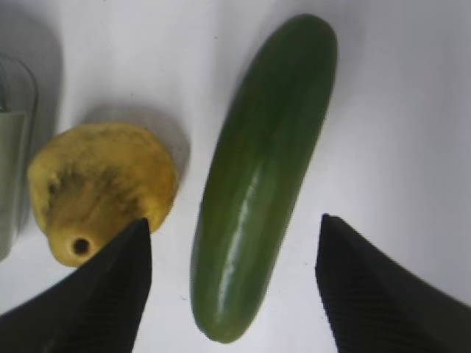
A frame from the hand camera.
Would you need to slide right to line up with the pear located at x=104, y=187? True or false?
false
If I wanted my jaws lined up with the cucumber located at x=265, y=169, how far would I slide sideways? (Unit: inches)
0.6 inches to the right
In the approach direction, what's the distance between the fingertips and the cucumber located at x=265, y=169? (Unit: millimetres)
around 57 millimetres
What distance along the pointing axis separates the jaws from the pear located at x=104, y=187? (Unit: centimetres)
around 4.4 centimetres
